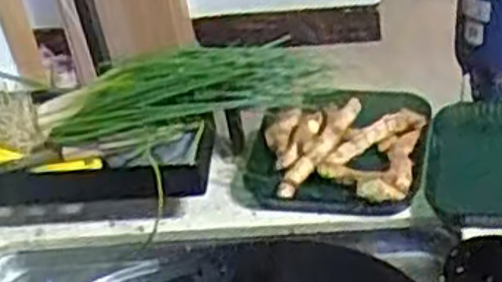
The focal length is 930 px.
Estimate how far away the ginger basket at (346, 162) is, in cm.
81.6
